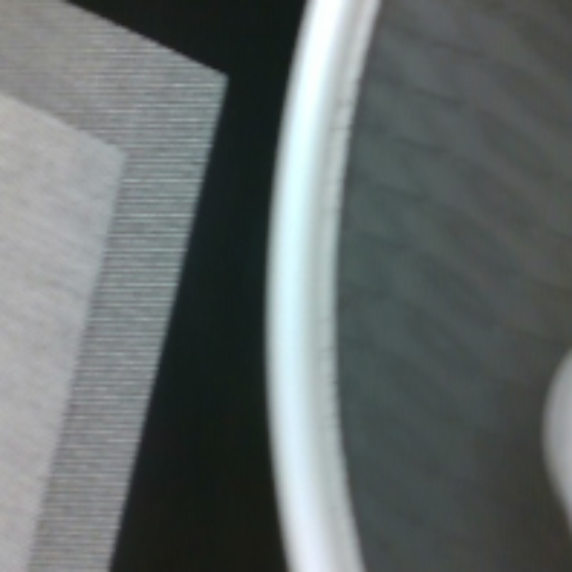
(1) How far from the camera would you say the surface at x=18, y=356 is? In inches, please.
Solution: Approximately 15.3 inches
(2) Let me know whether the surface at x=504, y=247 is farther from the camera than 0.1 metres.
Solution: Yes
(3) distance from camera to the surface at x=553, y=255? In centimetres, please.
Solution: Approximately 19.2 centimetres
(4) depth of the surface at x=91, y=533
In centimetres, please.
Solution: Approximately 37.8 centimetres
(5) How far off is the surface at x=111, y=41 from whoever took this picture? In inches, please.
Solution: Approximately 15.5 inches
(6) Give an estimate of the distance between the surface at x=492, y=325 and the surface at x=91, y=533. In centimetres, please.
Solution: Approximately 25.6 centimetres
